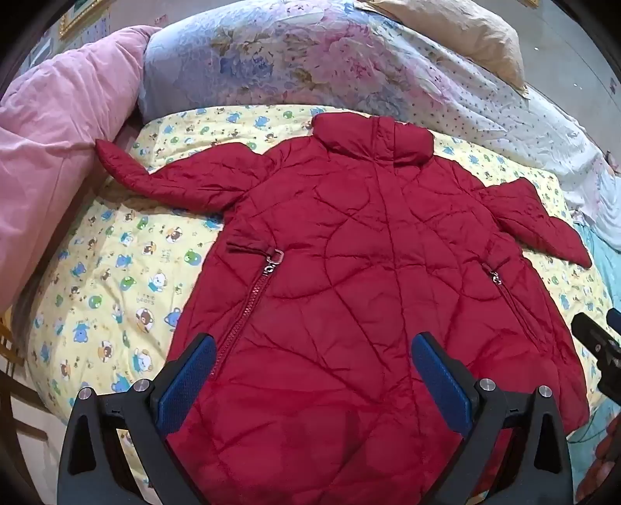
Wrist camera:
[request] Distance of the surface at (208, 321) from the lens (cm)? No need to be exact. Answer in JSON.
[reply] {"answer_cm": 27}
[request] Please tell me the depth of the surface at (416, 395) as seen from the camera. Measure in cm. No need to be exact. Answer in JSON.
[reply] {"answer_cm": 22}
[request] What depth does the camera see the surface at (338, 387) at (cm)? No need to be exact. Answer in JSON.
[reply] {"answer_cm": 23}
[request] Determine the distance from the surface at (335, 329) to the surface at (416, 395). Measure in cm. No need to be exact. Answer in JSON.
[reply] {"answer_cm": 13}
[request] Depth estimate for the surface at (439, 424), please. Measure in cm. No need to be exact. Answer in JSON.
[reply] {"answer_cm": 19}
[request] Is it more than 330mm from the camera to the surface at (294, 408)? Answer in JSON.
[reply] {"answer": false}
